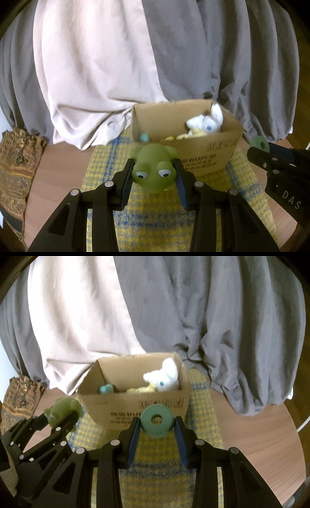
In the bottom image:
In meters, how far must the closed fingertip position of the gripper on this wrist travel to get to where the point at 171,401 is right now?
0.09

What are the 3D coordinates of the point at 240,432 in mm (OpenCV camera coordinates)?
(254, 131, 279)

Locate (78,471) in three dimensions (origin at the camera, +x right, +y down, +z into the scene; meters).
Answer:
(-0.044, 0.046, 0.044)

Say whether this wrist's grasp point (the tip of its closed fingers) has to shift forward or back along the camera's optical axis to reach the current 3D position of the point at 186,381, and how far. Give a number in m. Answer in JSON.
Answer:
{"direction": "forward", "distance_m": 0.100}

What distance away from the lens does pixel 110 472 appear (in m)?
0.05

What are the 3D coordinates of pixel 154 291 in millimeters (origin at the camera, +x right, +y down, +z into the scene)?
(-6, -262, 242)

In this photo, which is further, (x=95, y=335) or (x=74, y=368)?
(x=74, y=368)

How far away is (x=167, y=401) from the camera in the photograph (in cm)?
21.5

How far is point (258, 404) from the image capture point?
0.929 ft

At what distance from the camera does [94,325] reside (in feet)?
1.03

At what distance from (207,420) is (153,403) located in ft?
0.63

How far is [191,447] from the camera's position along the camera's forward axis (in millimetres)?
71

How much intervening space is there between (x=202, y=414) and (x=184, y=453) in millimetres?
290

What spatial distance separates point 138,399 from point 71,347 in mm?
346

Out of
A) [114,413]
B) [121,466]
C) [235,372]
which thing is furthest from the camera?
[235,372]

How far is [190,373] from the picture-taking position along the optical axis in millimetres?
479

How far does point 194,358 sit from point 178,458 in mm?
357

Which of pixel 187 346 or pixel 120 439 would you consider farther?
pixel 187 346

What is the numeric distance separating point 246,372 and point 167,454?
37.9 cm

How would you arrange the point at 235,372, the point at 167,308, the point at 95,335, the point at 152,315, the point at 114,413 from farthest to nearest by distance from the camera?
1. the point at 235,372
2. the point at 95,335
3. the point at 152,315
4. the point at 167,308
5. the point at 114,413

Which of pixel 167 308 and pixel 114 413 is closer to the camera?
pixel 114 413

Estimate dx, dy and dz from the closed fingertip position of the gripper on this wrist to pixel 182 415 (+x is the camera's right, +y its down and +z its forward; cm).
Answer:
(5.4, 1.9, 12.1)

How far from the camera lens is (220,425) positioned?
0.31 meters

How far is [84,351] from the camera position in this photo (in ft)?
1.29

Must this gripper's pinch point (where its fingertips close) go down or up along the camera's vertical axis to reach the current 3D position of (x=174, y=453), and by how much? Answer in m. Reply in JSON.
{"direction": "down", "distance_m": 0.120}

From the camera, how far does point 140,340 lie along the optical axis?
1.432 ft
